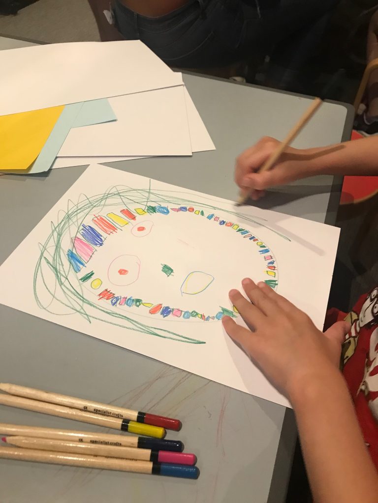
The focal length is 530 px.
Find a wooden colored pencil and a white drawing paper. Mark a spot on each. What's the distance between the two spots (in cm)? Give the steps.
Wooden colored pencil: at (102, 450), depth ≈ 44.6 cm
White drawing paper: at (137, 127), depth ≈ 69.9 cm
Offset in the image plane ≈ 32.9 cm
Depth offset = 69.9 - 44.6 = 25.3 cm
Straight-line distance = √(offset in the image plane² + depth offset²) = √(32.9² + 25.3²) = 41.5 cm
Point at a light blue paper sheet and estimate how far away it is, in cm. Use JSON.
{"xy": [56, 139], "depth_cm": 68.3}
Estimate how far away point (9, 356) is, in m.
0.503
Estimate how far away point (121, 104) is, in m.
0.729
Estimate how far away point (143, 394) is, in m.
0.482
